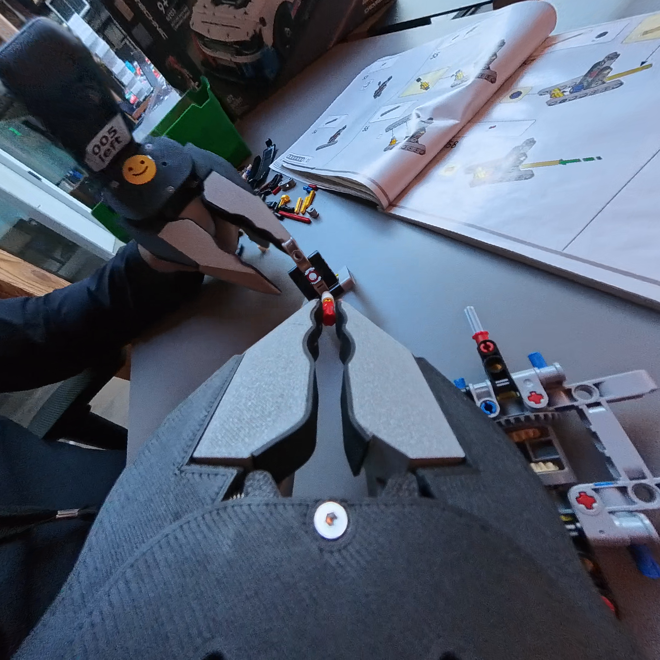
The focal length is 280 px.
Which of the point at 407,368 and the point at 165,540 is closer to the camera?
the point at 165,540

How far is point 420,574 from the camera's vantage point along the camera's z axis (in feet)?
0.143

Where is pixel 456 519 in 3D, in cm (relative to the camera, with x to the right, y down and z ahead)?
(2.3, 3.4, 5.0)

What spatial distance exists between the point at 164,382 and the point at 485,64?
1.323 feet

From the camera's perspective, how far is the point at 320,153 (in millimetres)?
328

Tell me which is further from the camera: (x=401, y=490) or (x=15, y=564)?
(x=15, y=564)

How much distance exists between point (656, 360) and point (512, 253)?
0.077 meters

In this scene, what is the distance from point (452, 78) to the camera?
0.769 ft

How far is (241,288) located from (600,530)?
30.0 cm

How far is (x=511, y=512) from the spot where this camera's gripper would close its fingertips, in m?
0.116

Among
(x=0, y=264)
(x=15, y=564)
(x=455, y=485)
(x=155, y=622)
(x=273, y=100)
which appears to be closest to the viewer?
(x=155, y=622)

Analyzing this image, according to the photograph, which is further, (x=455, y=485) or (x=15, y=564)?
(x=15, y=564)

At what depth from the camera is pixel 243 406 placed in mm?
77

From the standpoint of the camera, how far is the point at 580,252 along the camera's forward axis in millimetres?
138

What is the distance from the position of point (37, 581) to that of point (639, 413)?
0.414 metres

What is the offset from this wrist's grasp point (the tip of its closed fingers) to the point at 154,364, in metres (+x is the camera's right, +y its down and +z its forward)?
(-0.203, 0.055, 0.169)

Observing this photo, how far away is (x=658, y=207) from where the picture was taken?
13.0 cm

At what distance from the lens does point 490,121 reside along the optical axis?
21.3cm

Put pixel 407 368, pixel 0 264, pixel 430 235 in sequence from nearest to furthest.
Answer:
pixel 407 368 → pixel 430 235 → pixel 0 264

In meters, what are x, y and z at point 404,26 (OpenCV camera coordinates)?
(0.112, -0.457, 0.417)

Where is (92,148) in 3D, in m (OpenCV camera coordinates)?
(-0.162, -0.124, 0.189)

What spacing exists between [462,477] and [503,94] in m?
0.291

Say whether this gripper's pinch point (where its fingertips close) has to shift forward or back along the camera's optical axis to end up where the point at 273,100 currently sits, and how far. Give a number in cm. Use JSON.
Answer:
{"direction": "forward", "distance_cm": 42.3}

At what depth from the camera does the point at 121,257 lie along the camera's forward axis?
30.6 centimetres

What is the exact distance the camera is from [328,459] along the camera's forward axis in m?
0.161

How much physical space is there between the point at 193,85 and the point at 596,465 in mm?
838

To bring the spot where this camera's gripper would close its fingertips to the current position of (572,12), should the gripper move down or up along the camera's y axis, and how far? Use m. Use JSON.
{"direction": "up", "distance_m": 0.248}
